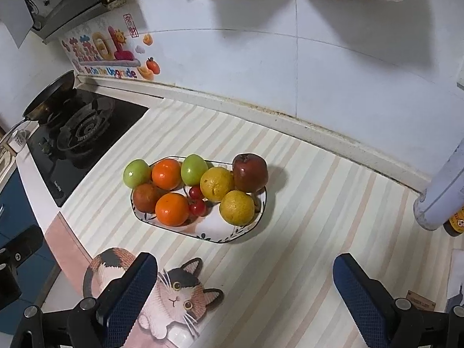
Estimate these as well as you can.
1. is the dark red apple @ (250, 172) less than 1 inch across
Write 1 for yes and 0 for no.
0
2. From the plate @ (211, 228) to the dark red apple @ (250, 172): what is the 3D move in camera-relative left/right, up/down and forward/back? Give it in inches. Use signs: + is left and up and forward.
(-2.7, 3.7, -1.6)
